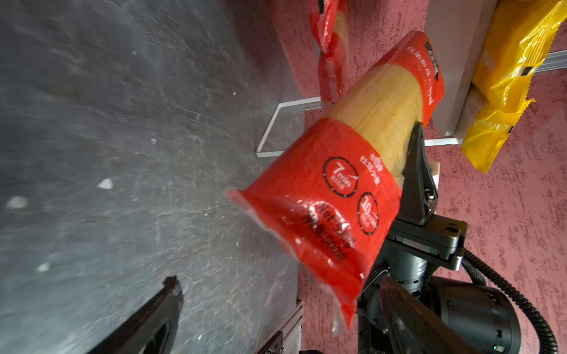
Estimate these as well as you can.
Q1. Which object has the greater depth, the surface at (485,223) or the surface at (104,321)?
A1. surface at (485,223)

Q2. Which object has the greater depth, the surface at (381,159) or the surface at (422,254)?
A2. surface at (422,254)

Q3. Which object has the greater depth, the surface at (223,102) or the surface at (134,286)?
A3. surface at (223,102)

